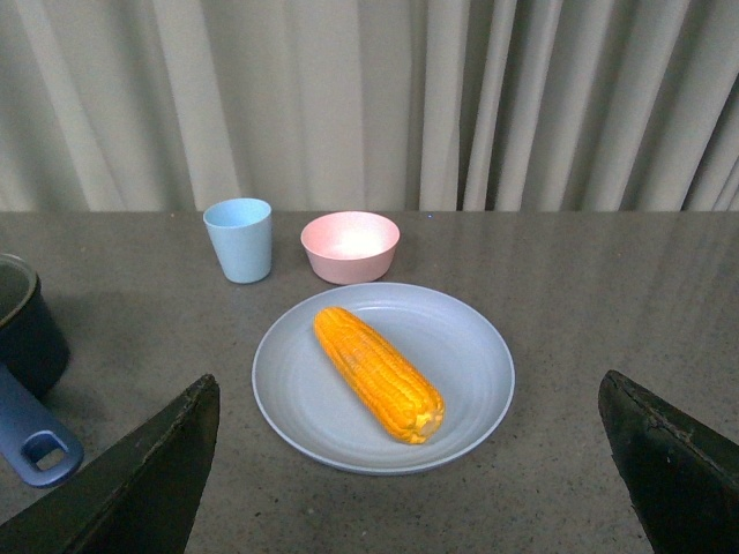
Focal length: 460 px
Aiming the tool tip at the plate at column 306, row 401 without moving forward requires 0.06 metres left and 0.22 metres down.
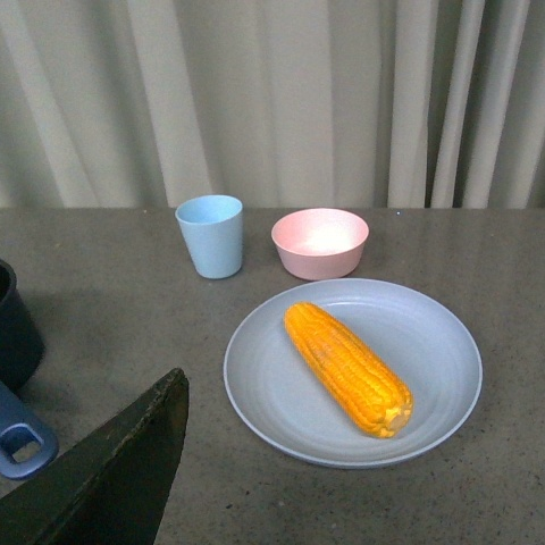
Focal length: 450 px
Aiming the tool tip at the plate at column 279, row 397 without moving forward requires 0.06 metres left and 0.22 metres down.
